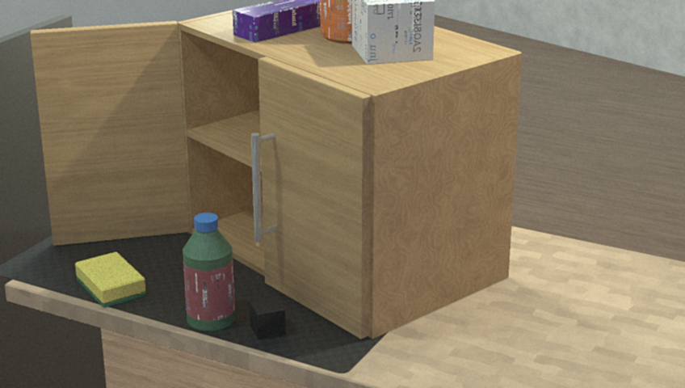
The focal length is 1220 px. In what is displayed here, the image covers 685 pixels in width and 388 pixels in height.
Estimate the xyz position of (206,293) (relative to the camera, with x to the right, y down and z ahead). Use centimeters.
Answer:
(-17.5, 12.8, 156.5)

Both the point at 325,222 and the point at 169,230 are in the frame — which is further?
the point at 169,230

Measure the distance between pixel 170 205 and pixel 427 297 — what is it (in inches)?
17.53

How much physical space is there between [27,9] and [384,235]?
3655mm

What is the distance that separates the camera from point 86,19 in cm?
505.5

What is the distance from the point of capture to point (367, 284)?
1.538 m

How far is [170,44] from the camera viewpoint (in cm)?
173.1

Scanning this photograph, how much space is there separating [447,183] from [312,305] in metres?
0.246

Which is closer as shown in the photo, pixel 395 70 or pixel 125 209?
pixel 395 70

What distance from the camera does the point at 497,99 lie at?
5.202 ft

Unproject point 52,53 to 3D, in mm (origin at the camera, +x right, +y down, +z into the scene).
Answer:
(-404, -196, 1698)

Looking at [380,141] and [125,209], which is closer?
[380,141]

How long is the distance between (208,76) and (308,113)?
31.2cm

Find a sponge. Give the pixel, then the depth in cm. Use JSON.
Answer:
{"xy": [110, 279], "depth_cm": 165.9}

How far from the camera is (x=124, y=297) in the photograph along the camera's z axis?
1.655 meters

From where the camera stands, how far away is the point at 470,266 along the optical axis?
5.434ft

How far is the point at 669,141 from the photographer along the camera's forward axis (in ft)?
13.557

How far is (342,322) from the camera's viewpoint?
1.585 meters
